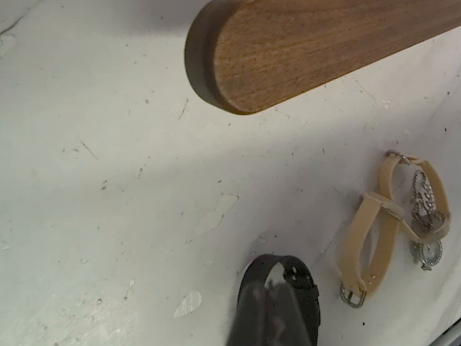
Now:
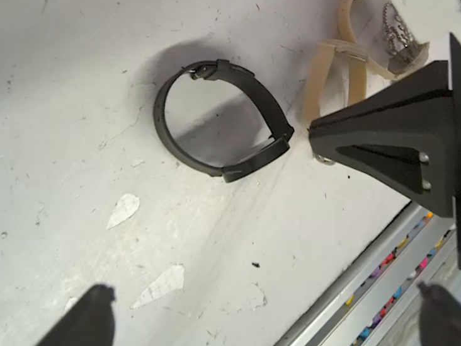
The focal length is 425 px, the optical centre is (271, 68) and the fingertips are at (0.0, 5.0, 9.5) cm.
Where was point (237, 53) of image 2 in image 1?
[301, 186]
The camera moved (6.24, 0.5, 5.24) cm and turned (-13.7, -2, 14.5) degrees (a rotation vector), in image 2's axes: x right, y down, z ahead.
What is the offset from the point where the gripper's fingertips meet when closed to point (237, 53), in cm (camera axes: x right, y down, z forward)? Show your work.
In image 1: (301, 186)
Lens distortion: small
With the camera's turn undone = (301, 186) rotated by (13.7, 2, -14.5) degrees = (330, 70)
Parallax in x = 330 - 237 = 93 px
Pixels from centre = 330 - 271 = 59 px
Depth = (focal length · move right - pixels from centre · move ahead) / parallax = (425 · 6.24 - 59 · 5.24) / 93 = (2652 - 309.16) / 93 = 2342.84 / 93 = 25.2 cm
Right of the camera = (x - centre x) · depth / focal length = (237 - 271) · 25.2 / 425 = -2.0 cm
Down from the camera = (y - centre y) · depth / focal length = (53 - 68) · 25.2 / 425 = -0.9 cm
From the fingertips = (right, down, depth) - fingertips = (-2.0, -0.9, 25.2) - (0.0, 5.0, 9.5) = (-2.0, -5.9, 15.7) cm
Between the fingers? no
